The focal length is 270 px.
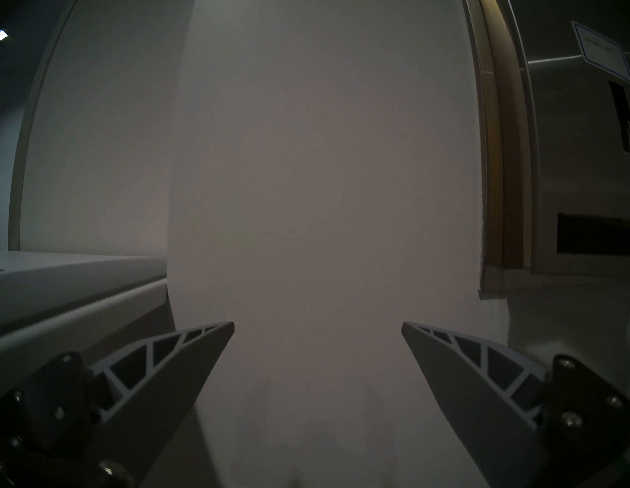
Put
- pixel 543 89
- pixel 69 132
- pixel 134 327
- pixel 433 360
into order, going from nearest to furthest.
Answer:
pixel 433 360
pixel 134 327
pixel 543 89
pixel 69 132

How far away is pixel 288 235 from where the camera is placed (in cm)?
21.8

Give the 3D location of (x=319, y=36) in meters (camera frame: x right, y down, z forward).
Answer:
(0.004, -0.188, 0.222)

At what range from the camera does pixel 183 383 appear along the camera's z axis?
7.9 centimetres

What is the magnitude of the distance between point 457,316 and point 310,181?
0.187 metres

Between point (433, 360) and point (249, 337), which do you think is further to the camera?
point (249, 337)

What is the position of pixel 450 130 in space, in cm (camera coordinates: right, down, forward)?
(13.1, -11.0, 24.4)

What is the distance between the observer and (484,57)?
0.670 feet

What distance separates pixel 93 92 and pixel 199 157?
0.468 meters

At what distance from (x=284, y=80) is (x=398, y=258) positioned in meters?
0.183

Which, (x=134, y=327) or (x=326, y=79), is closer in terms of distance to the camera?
(x=134, y=327)

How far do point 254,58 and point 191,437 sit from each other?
33.0 centimetres

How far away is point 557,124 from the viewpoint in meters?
0.205

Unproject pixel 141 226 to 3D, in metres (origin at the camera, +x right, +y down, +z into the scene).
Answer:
(-0.311, -0.032, 0.453)

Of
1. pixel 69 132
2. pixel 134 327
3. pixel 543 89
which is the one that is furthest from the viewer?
pixel 69 132

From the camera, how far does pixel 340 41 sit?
226mm

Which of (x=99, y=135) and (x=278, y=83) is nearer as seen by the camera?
(x=278, y=83)

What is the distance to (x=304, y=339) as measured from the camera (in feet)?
0.722

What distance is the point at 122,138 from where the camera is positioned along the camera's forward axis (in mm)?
446

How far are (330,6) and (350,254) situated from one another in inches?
9.24

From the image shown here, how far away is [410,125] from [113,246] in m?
0.509

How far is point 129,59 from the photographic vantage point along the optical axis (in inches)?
17.46

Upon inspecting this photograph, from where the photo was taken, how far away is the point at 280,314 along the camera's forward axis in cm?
21.7
